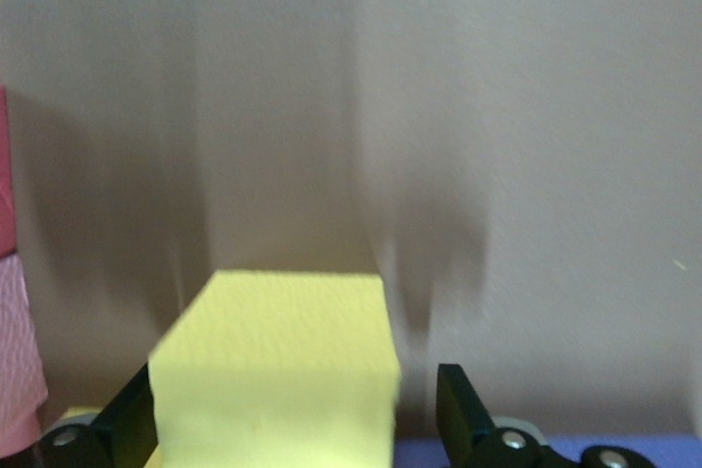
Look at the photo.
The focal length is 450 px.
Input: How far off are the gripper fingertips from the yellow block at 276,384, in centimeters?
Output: 6.0 cm
